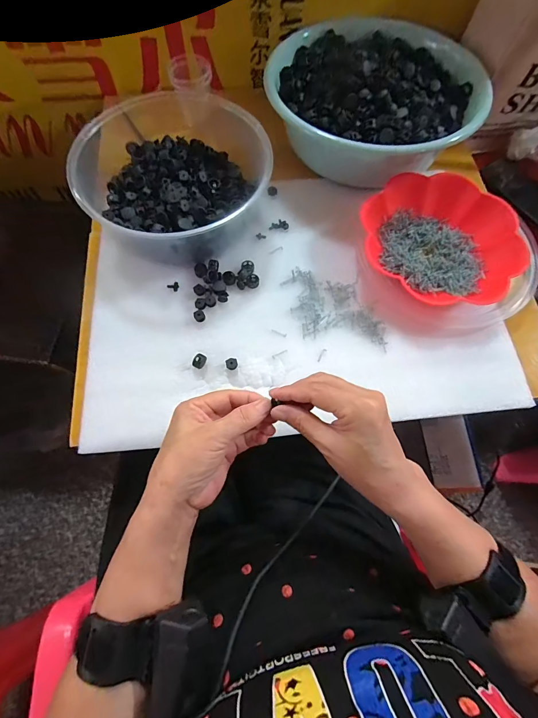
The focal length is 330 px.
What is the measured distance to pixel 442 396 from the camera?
406 millimetres

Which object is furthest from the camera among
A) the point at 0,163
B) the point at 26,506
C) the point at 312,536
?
the point at 26,506

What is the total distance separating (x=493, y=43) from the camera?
492 mm

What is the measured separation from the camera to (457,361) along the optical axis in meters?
0.42

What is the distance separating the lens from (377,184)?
462 mm

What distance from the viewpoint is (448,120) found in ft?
1.50

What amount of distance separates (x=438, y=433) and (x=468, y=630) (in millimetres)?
482

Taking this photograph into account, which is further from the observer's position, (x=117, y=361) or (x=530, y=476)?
(x=530, y=476)

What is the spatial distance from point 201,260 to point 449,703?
0.47m

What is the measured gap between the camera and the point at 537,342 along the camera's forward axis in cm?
45.3

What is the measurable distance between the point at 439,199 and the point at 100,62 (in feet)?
1.97

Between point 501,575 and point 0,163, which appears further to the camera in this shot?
point 0,163

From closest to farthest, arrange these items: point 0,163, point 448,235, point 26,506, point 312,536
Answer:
point 312,536 < point 448,235 < point 0,163 < point 26,506

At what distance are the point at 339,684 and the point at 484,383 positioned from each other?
0.35 m

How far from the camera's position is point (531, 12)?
0.43m

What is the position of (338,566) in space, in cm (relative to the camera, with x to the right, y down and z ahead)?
(7.1, 21.2, 34.2)

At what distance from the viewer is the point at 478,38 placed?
0.52 meters

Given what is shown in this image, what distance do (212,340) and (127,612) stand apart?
281 mm

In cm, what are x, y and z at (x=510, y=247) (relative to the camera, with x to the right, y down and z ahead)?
(30.8, -14.3, 42.7)

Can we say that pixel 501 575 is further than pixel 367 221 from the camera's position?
No

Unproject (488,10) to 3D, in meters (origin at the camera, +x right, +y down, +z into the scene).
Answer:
(0.323, -0.512, 0.491)

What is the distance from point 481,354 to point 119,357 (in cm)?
45.2

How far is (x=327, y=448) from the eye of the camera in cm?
28.2
